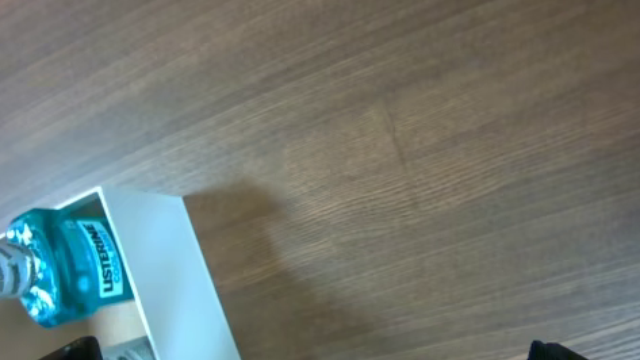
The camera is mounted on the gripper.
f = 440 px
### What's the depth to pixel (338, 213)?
Pixel (338, 213) sits about 14.2 inches away.

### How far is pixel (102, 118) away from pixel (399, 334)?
approx 13.4 inches

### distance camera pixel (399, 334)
It's about 13.3 inches away.

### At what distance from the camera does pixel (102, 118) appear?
I'd say 16.8 inches.

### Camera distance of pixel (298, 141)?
The depth is 14.8 inches.

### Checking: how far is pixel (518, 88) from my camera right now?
Depth: 13.3 inches.

